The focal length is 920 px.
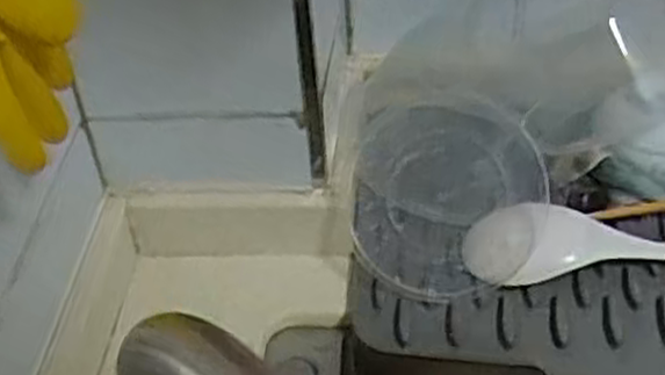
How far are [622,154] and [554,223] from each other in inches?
3.49

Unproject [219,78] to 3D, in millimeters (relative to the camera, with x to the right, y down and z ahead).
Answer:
(-77, -74, 632)

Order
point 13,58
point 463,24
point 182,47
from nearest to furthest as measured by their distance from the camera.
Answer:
1. point 13,58
2. point 182,47
3. point 463,24

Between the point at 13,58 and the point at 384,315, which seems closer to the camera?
the point at 13,58

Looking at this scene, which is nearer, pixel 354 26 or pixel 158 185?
pixel 158 185

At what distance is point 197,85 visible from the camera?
2.086 feet

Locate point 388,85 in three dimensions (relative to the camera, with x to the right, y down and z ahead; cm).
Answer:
(4.8, -8.8, 79.1)

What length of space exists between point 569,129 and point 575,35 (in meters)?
0.092

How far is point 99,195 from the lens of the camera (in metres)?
0.676

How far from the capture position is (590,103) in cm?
77.3

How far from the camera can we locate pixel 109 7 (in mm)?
603

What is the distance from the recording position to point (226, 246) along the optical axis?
0.699 meters

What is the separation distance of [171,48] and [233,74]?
0.045 metres

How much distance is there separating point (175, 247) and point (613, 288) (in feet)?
1.066

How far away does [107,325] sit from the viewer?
2.123 feet

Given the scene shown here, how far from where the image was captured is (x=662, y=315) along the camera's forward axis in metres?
0.640

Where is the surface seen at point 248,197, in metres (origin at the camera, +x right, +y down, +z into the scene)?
(-0.061, 0.008, 0.677)

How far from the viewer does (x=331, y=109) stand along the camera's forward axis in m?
0.752

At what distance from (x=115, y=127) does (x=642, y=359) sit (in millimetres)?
396

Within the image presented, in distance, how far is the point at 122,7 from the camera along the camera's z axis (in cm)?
60.2

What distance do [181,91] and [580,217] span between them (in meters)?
0.300

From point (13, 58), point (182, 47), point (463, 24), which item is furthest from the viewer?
point (463, 24)

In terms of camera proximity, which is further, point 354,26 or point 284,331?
point 354,26
